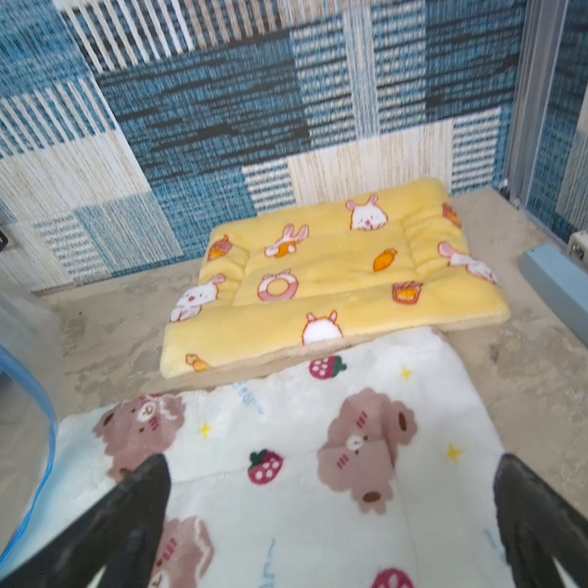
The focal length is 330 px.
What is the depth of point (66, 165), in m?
0.472
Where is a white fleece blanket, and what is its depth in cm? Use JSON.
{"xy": [333, 462], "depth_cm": 24.4}
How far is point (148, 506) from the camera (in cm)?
8.5
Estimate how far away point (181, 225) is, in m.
0.542
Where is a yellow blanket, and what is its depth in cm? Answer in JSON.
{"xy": [323, 276], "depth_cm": 39.6}
